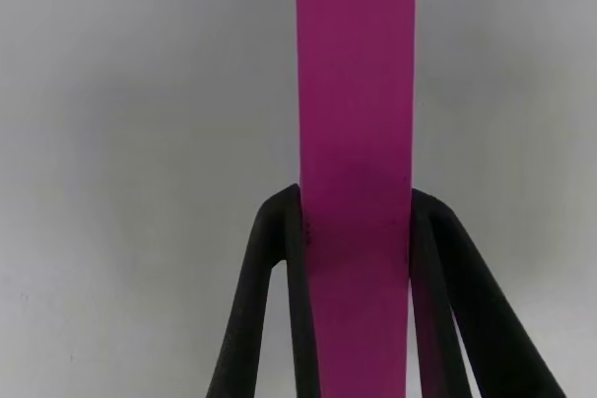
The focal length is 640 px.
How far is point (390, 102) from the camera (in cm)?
10.8
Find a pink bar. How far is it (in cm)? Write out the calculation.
Position in the image: (357, 64)
Opposite edges: (301, 204), (411, 204)
Size in pixels = 411 - 301 = 110 px
Actual size ≈ 2.0 cm
Depth = focal length * actual size / size in pixels = 640 * 2.0 / 110 = 11.6 cm
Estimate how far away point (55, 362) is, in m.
0.158
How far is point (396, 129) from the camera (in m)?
0.110
